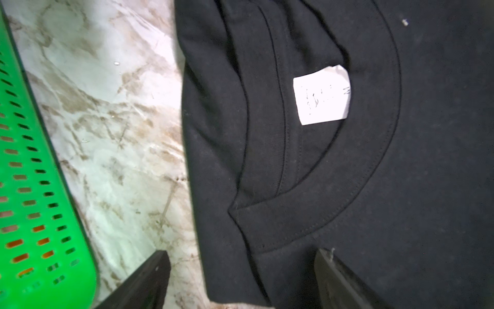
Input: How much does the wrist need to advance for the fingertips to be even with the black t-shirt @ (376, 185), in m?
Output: That'd be 0.018 metres.
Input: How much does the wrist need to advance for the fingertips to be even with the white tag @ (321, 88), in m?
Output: That'd be 0.051 metres.
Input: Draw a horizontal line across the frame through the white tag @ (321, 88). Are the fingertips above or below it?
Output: The fingertips appear below the white tag @ (321, 88) in the frame.
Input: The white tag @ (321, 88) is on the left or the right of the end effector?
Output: The answer is right.
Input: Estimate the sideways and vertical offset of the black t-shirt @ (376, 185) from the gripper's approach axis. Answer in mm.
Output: The gripper should go 74 millimetres right and 32 millimetres up.
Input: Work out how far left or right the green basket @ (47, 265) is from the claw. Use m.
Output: Close to 0.112 metres left.
